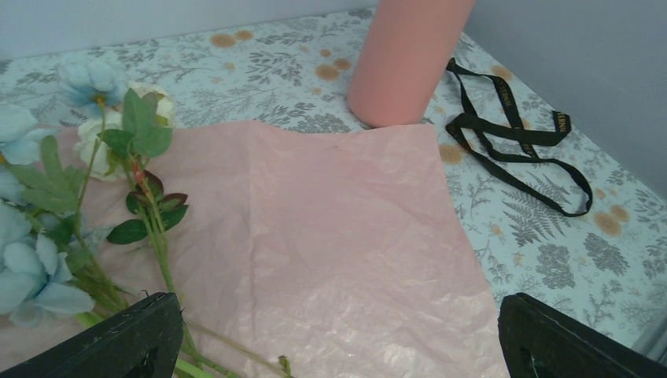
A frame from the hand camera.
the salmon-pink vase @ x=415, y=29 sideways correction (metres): right: 0.084
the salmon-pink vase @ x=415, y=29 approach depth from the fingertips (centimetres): 35.0
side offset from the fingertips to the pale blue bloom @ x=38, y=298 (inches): left: 8.8
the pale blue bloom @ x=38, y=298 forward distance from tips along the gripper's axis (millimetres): 117
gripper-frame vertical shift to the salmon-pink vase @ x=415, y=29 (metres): up: 0.072
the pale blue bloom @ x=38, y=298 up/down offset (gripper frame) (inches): down: 4.3
